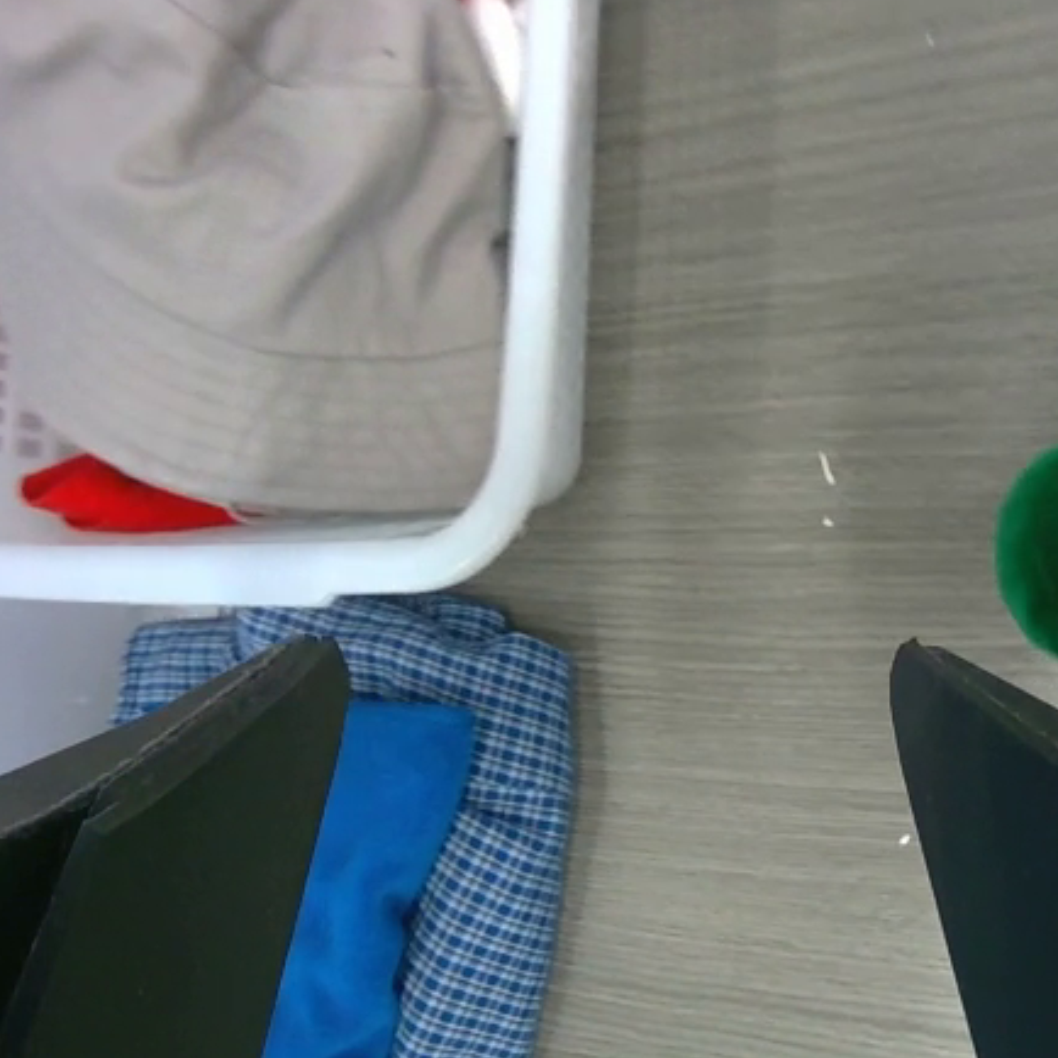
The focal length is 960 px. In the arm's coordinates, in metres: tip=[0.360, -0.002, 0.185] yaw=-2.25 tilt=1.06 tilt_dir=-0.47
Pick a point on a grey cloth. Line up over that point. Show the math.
Grey cloth: at (223, 174)
Spot straight below the gripper: (810, 681)
Error right in the picture ≈ -0.141 m
Error up in the picture ≈ 0.141 m
Picture right, in the arm's axes = (cos(yaw), sin(yaw)) = (cos(-2.25), sin(-2.25)) = (-0.628, -0.778)
Picture up, in the arm's axes = (-sin(yaw), cos(yaw)) = (0.778, -0.628)
Move = error right × picture right + error up × picture up = -0.141 × (-0.628, -0.778) + 0.141 × (0.778, -0.628) = (0.198, 0.021) m
New position = tip + move = (0.360, -0.002) + (0.198, 0.021) = (0.558, 0.019) m
Distance to move = √(0.198² + 0.021²) = 0.199 m
Lined up already (within 0.02 m)? 0.199 ≥ 0.02, so no
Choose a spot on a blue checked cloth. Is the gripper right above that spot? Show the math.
Blue checked cloth: at (418, 649)
Spot straight below the gripper: (810, 681)
Error right in the picture ≈ -0.118 m
Error up in the picture ≈ 0.011 m
Picture right, in the arm's axes = (cos(yaw), sin(yaw)) = (cos(-2.25), sin(-2.25)) = (-0.628, -0.778)
Picture up, in the arm's axes = (-sin(yaw), cos(yaw)) = (0.778, -0.628)
Move = error right × picture right + error up × picture up = -0.118 × (-0.628, -0.778) + 0.011 × (0.778, -0.628) = (0.083, 0.085) m
New position = tip + move = (0.360, -0.002) + (0.083, 0.085) = (0.443, 0.083) m
Distance to move = √(0.083² + 0.085²) = 0.119 m
Lined up (within 0.02 m)? 0.119 ≥ 0.02, so no
